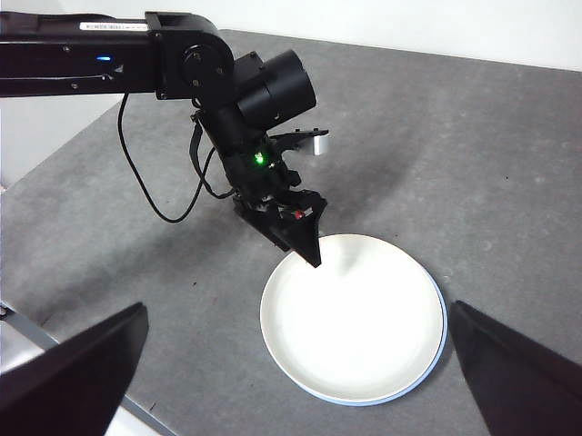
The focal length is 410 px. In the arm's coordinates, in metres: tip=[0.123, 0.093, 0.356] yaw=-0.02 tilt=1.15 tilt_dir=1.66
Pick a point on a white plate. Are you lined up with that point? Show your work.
White plate: pixel (356, 319)
Where the gripper would land, going straight down: below the picture
Offset right in the picture ~ -0.004 m
Offset up in the picture ~ 0.184 m
Picture right, in the arm's axes = (cos(yaw), sin(yaw)) = (cos(-0.02), sin(-0.02)) = (1.000, -0.020)
Picture up, in the arm's axes = (-sin(yaw), cos(yaw)) = (0.020, 1.000)
Move = offset right * picture right + offset up * picture up = -0.004 * (1.000, -0.020) + 0.184 * (0.020, 1.000) = (0.000, 0.184) m
Goal = tip + move = (0.123, 0.093) + (0.000, 0.184) = (0.123, 0.277) m
Distance to move = sqrt(0.000**2 + 0.184**2) = 0.184 m
Lined up (within 0.02 m)? 0.184 >= 0.02, so no
